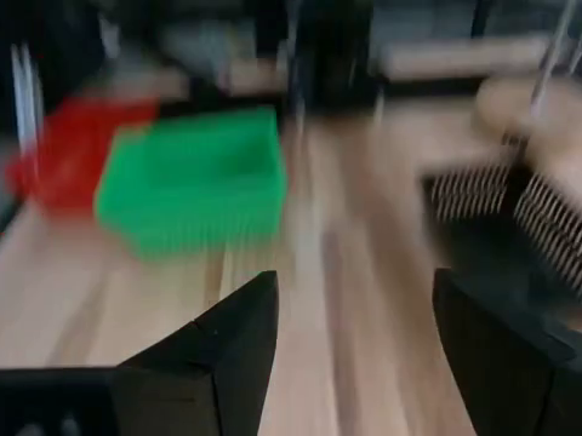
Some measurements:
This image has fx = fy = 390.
Say the depth of the green basket located at (195, 176). Answer in a sentence. Write "can't see it" for anything that's not in the picture.
From the lens, the green basket located at (195, 176) is about 41.7 cm away.
